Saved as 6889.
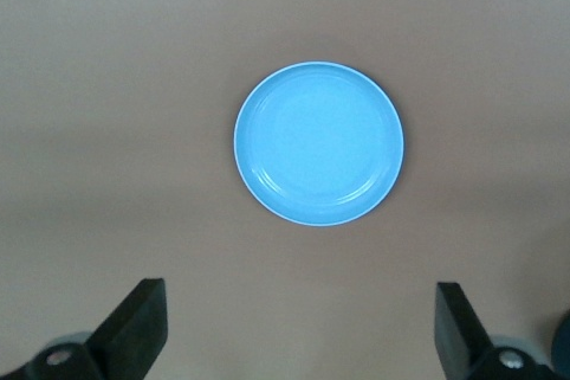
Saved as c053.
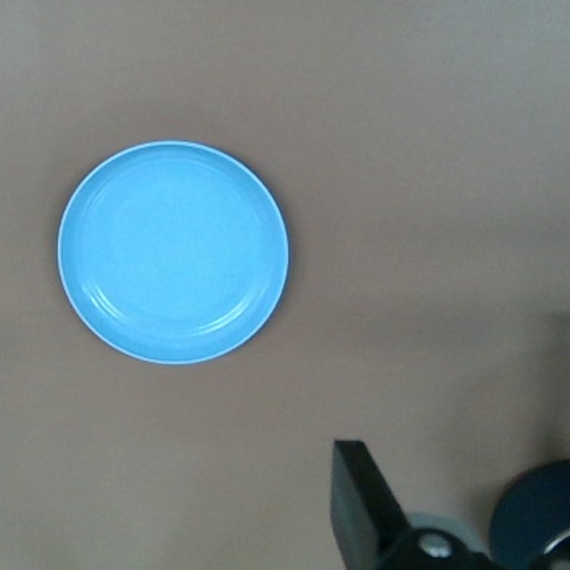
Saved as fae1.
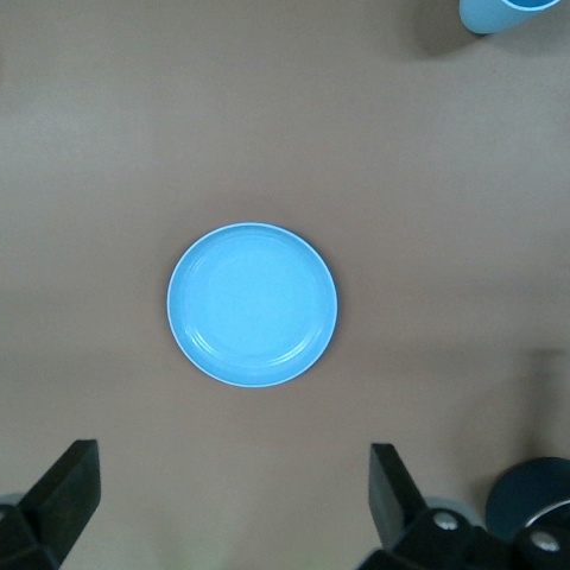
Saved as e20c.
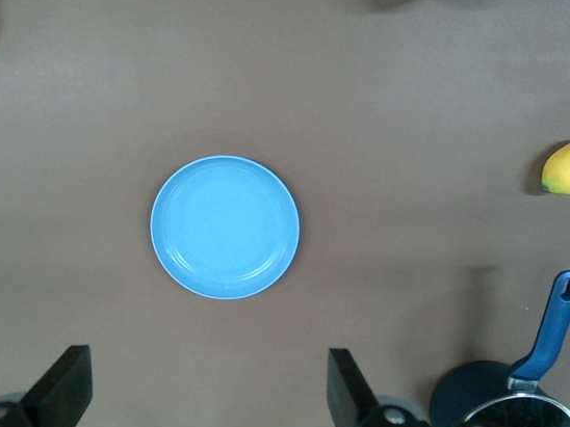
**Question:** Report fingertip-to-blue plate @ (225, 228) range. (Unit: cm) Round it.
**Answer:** 39 centimetres

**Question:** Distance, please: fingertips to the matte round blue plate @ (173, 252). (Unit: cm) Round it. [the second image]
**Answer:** 39 centimetres

